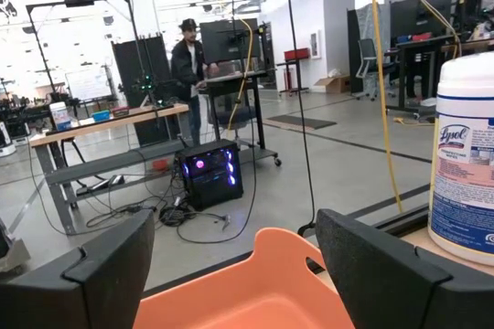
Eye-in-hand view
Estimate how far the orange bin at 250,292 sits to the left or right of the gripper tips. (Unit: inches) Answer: 1.4 inches to the right
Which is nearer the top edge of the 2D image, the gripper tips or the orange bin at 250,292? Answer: the gripper tips
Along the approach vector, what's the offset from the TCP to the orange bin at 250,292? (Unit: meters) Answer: approx. 0.159 meters
